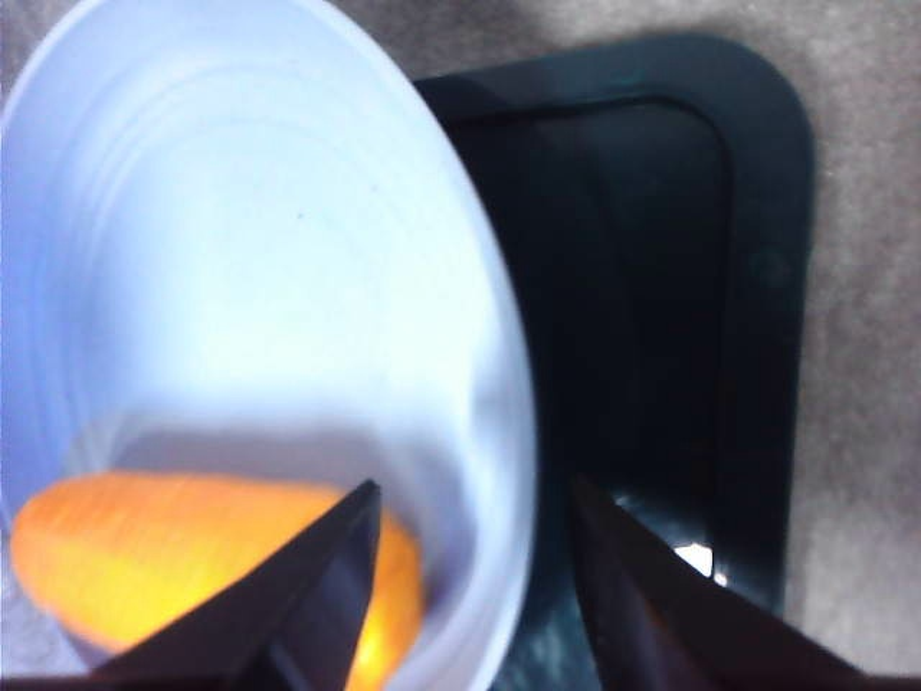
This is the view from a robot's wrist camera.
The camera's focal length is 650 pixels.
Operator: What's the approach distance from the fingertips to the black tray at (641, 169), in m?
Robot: 0.023 m.
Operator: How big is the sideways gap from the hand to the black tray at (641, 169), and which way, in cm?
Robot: Right: 3.1 cm.
